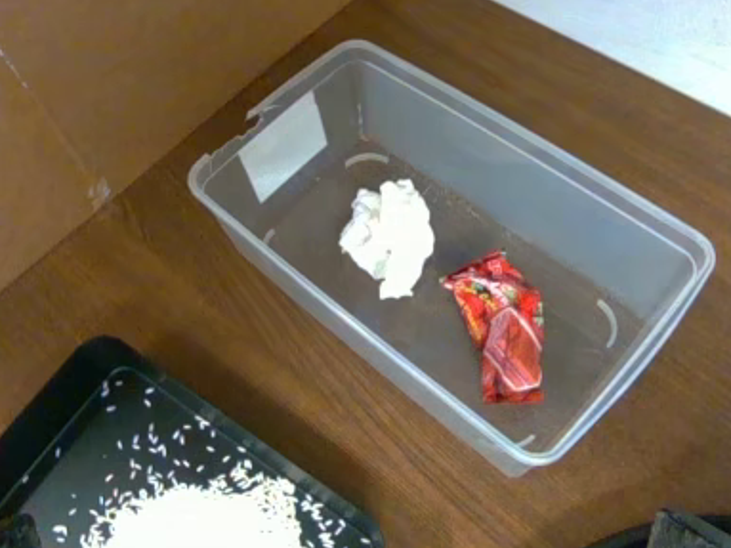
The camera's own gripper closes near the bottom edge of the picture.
Input: How deep is the white sticker relative to the fingertips, in the gripper's pointing direction? (Unit: cm) Round it.
Output: 45
Input: Is the red wrapper within a radius of 60 cm around the gripper fingertips?
Output: yep
Input: Quick one: is the white sticker leftward of the tool tip?
Output: yep
